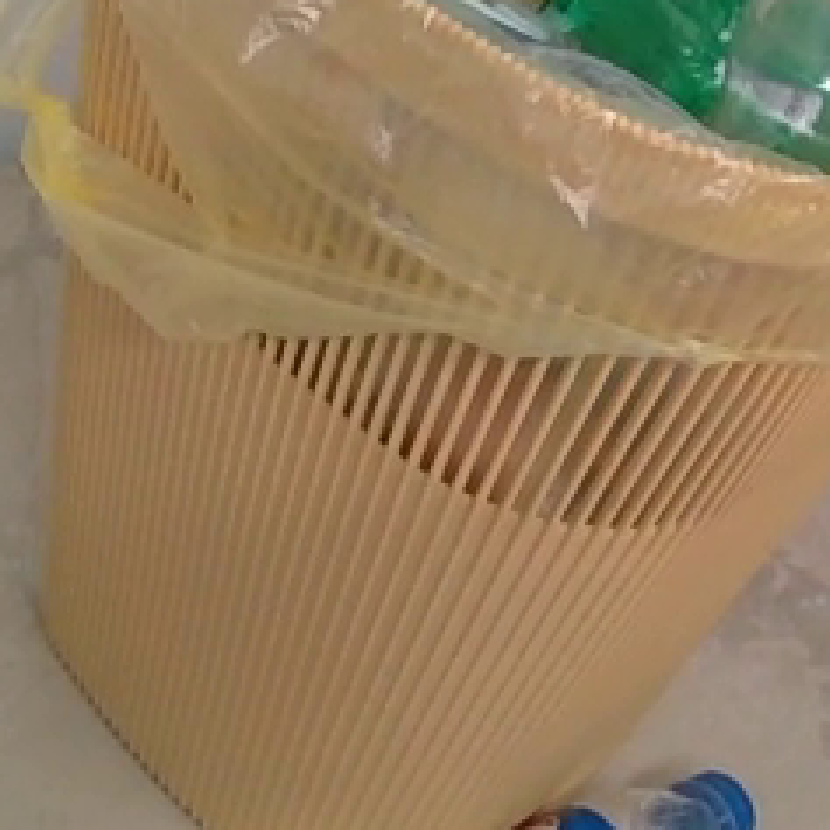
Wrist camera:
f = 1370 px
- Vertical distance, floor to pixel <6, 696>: 0.00 meters
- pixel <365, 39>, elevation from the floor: 0.29 meters
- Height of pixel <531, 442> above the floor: 0.22 meters
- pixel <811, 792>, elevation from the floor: 0.00 meters
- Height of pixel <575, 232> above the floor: 0.28 meters
